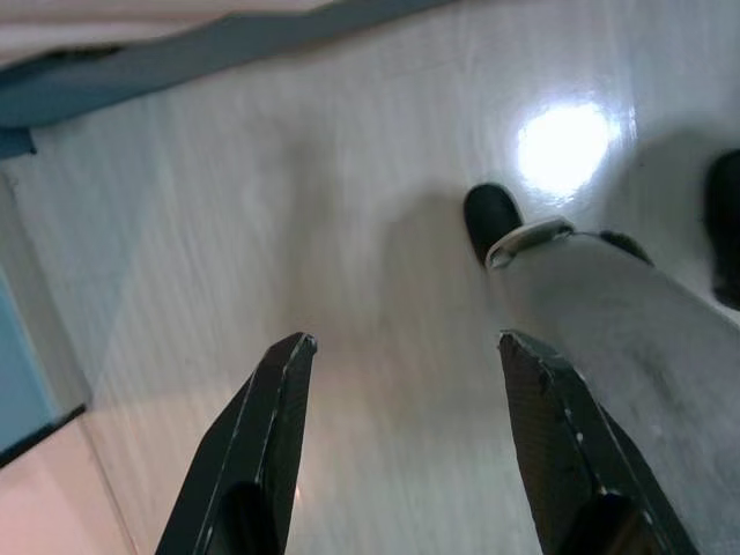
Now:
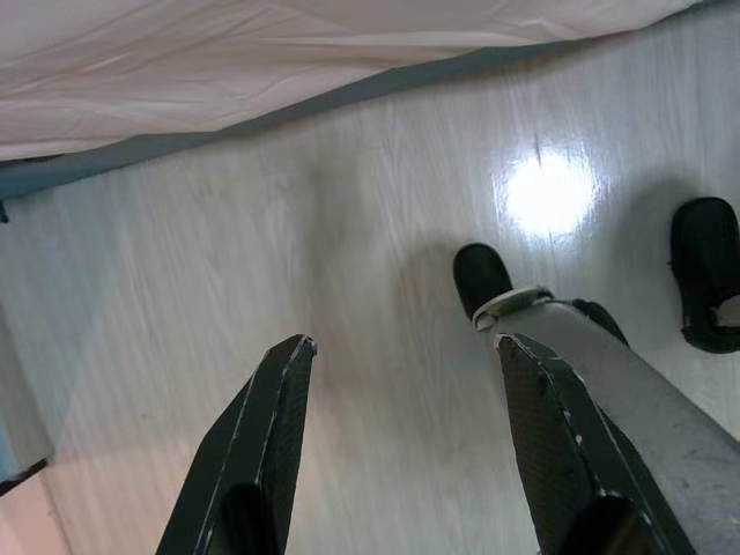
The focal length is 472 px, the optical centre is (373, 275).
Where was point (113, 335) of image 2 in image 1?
[153, 276]
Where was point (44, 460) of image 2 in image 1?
[83, 406]
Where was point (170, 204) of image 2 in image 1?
[214, 131]
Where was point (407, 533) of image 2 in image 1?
[465, 483]
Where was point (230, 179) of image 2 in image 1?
[281, 102]
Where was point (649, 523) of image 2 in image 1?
on the gripper
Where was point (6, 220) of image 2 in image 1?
[34, 151]
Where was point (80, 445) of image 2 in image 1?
[119, 391]
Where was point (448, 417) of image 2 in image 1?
hidden
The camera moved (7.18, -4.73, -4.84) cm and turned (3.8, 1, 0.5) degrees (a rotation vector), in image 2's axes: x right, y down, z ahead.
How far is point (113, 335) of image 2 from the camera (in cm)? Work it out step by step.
Match in image 1: (153, 276)
Lens distortion: small
Corrected for the turn = (153, 276) rotated by (-3.8, -1, -0.5) degrees = (142, 309)
Disparity in x = 142 − 113 = 29 px
Pixels from centre = 142 − 373 = -231 px
Depth = (focal length × move right − pixels from centre × move ahead) / disparity = (472 × 7.18 − (-231) × (-4.84)) / 29 = (3388.96 − 1118.04) / 29 = 2270.92 / 29 = 78.3 cm
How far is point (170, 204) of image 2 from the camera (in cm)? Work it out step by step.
Match in image 1: (214, 131)
Lens distortion: small
Corrected for the turn = (214, 131) rotated by (-3.8, -1, -0.5) degrees = (207, 165)
Disparity in y = 165 − 204 = -39 px
Pixels from centre = 165 − 275 = -110 px
Depth = (focal length × move down − pixels from centre × move ahead) / disparity = (472 × (-4.73) − (-110) × (-4.84)) / (-39) = (-2232.56 − 532.4) / (-39) = -2764.96 / (-39) = 70.9 cm
